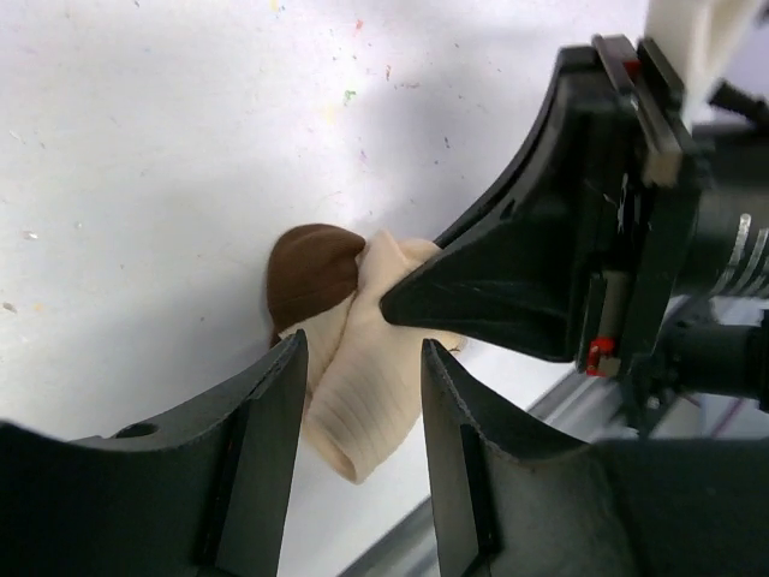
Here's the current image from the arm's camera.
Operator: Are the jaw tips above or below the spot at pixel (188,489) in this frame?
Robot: In the frame, the jaw tips are above the spot at pixel (188,489).
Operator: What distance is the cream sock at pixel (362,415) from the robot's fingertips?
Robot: Estimated at 0.053 m.
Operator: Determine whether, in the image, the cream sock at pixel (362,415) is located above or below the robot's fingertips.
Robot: In the image, the cream sock at pixel (362,415) is below the robot's fingertips.
